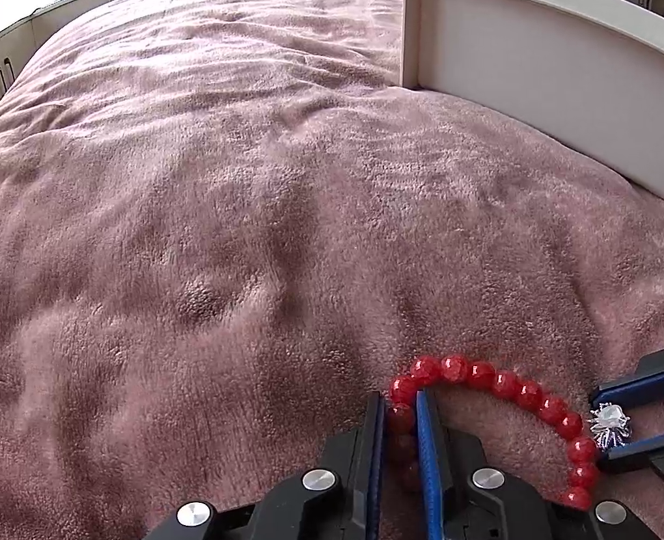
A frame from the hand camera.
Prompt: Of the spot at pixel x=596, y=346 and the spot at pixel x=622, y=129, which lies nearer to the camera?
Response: the spot at pixel x=596, y=346

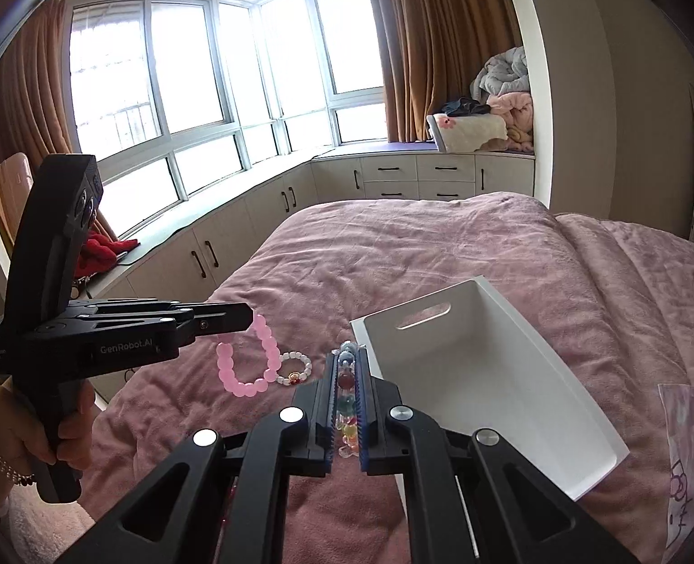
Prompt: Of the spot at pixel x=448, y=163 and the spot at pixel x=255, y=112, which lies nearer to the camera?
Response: the spot at pixel x=448, y=163

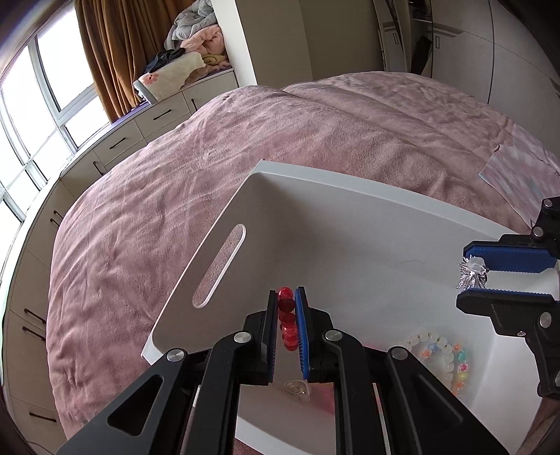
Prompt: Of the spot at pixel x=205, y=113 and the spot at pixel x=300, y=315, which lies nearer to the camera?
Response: the spot at pixel x=300, y=315

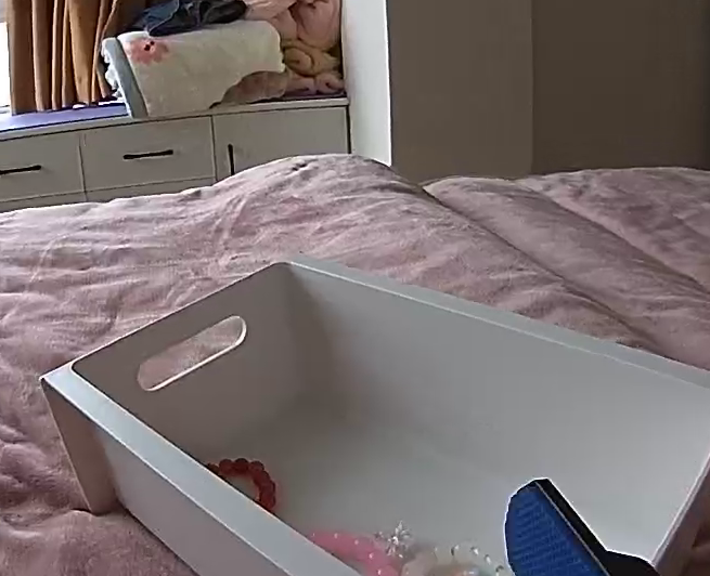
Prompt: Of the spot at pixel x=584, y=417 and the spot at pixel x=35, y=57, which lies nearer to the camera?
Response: the spot at pixel x=584, y=417

